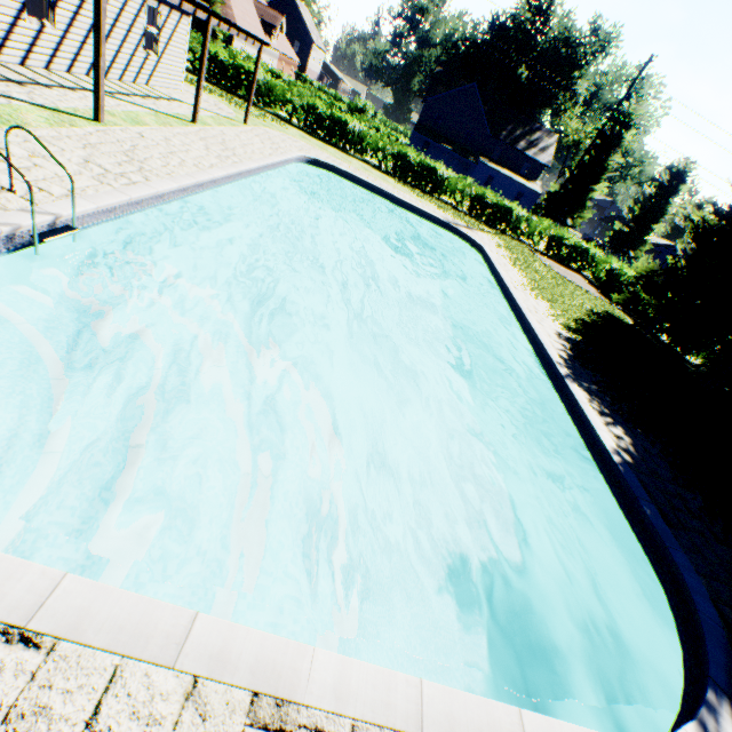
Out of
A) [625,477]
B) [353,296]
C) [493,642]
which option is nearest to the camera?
[493,642]

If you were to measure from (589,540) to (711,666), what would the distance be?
2.59m

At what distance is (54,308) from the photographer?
499 cm

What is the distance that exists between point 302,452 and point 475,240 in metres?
16.2

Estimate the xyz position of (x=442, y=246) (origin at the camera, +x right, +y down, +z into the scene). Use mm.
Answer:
(4156, -6531, 20000)

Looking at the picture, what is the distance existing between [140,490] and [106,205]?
500 cm

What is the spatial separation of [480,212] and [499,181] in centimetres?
3251

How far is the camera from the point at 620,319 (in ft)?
59.2

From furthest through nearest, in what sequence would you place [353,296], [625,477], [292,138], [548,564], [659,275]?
[292,138] → [659,275] → [353,296] → [548,564] → [625,477]

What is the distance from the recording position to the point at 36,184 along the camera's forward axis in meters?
5.64

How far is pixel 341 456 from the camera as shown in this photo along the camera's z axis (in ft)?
22.5

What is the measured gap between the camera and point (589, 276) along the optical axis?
28172 mm

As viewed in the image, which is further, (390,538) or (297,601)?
(390,538)

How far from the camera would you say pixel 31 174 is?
582 cm

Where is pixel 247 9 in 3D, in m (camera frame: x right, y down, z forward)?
(-13.69, -41.19, 42.31)

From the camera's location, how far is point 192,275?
392 inches

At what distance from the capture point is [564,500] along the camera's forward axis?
730 cm

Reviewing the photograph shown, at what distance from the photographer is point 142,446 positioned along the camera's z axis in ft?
13.2

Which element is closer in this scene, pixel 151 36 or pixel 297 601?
pixel 297 601

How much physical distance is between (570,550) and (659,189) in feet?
231

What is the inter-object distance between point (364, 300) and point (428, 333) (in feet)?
9.01

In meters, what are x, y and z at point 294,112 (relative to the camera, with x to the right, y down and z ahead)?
(-4.65, -16.48, 23.81)

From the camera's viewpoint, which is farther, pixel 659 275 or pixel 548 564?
pixel 659 275
